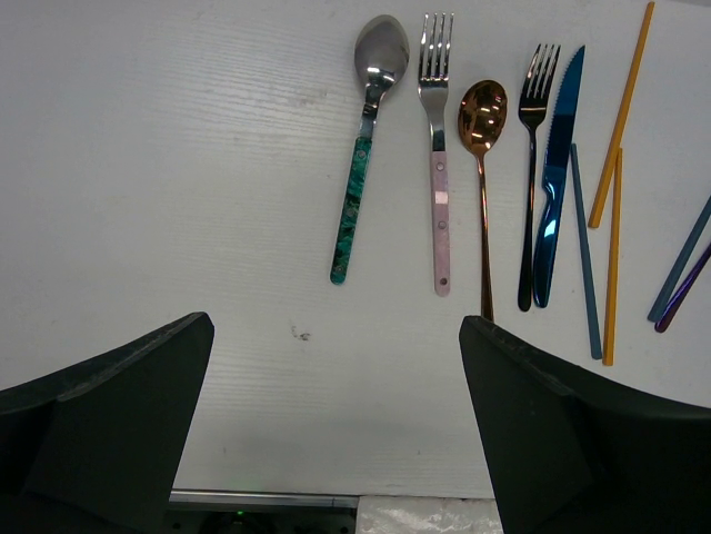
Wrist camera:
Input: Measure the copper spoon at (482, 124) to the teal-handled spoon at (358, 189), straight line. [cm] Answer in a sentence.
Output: Measured in 3D, the distance from the copper spoon at (482, 124) to the teal-handled spoon at (358, 189) is 10.6 cm.
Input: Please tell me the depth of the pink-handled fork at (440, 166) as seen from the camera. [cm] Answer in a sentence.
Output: Seen from the camera, the pink-handled fork at (440, 166) lies at a depth of 34.7 cm.
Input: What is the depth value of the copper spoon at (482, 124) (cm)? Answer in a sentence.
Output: From the viewpoint of this photo, the copper spoon at (482, 124) is 32.8 cm away.
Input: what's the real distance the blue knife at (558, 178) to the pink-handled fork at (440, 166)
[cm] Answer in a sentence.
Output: The straight-line distance between the blue knife at (558, 178) and the pink-handled fork at (440, 166) is 10.1 cm.
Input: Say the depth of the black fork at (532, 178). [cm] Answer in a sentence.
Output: The distance from the camera to the black fork at (532, 178) is 35.6 cm.
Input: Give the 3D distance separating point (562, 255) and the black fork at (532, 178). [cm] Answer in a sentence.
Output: A straight line from point (562, 255) to the black fork at (532, 178) would be 7.1 cm long.
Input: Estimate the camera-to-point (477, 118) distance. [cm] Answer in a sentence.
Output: In camera coordinates, point (477, 118) has a depth of 32.6 cm.
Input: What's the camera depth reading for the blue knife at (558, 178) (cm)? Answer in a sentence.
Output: Seen from the camera, the blue knife at (558, 178) lies at a depth of 35.7 cm.
